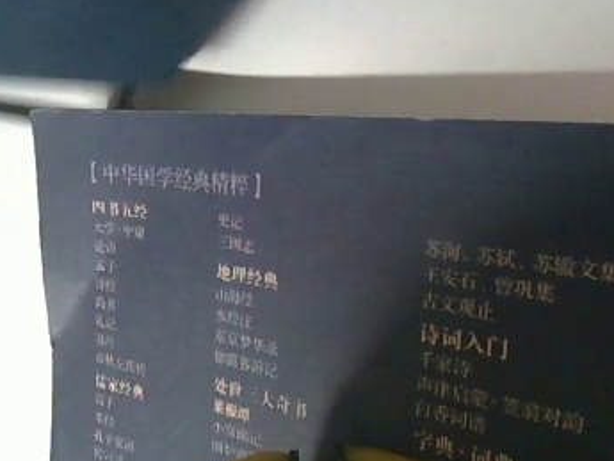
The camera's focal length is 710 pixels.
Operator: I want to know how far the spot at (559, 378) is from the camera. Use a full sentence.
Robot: Measured from the camera, the spot at (559, 378) is 8.1 centimetres away.
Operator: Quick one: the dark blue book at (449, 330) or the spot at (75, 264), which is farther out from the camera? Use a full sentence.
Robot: Ranking the spot at (75, 264) and the dark blue book at (449, 330) by depth, the farther comes out as the spot at (75, 264).
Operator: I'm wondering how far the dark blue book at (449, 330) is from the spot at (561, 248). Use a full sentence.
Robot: The actual distance between the spot at (561, 248) and the dark blue book at (449, 330) is close to 1.7 centimetres.
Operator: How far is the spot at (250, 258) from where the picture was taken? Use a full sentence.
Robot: The distance between the lens and the spot at (250, 258) is 10.2 centimetres.
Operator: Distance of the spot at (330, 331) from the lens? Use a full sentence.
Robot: Looking through the camera, the spot at (330, 331) is about 9.6 centimetres away.
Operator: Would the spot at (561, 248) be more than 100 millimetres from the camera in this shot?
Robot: Nope
